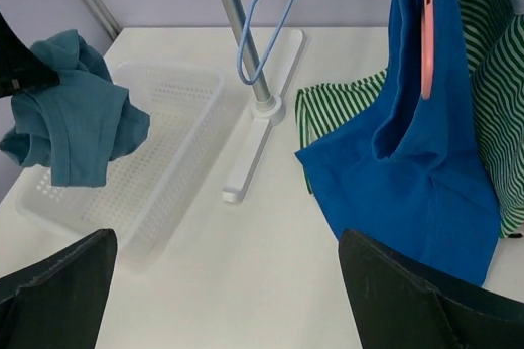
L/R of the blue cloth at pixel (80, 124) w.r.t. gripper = left
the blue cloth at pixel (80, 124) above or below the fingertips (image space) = above
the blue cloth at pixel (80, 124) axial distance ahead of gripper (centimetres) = 29.3
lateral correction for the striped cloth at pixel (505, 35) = right
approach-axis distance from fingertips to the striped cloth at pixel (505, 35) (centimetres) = 22.2
